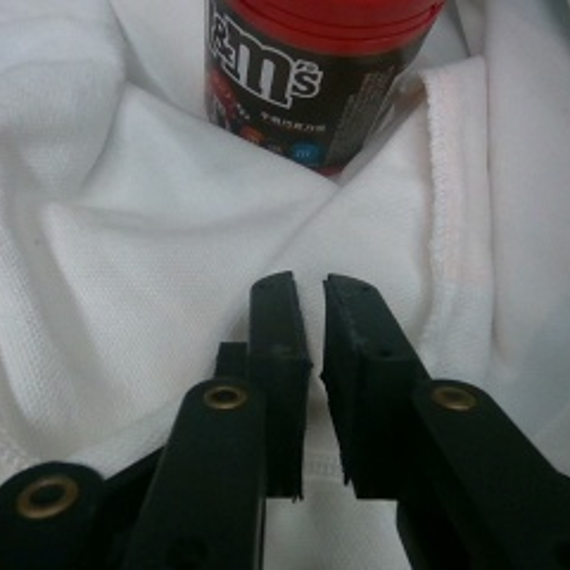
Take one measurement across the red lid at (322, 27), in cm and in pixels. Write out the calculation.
Real size: about 4.2 cm
Endpoints: (257, 27), (428, 27)
Size in pixels = 428 - 257 = 171 px
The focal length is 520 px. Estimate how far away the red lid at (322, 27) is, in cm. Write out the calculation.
Distance = focal length * real size / size in pixels = 520 * 4.2 / 171 = 12.8 cm
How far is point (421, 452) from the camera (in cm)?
6.7
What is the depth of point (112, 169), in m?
0.14
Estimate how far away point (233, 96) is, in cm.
14.8
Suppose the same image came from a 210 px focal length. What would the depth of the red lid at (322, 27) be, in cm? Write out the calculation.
Distance = focal length * real size / size in pixels = 210 * 4.2 / 171 = 5.2 cm
